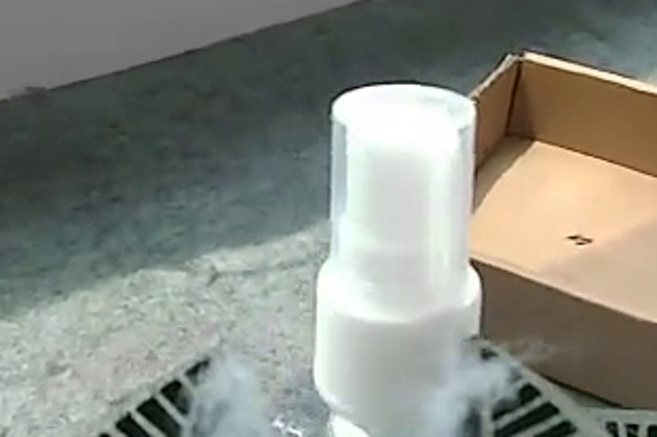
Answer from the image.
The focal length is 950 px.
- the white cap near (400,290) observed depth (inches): 4.7
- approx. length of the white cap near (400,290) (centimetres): 4.6
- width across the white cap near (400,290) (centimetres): 1.9
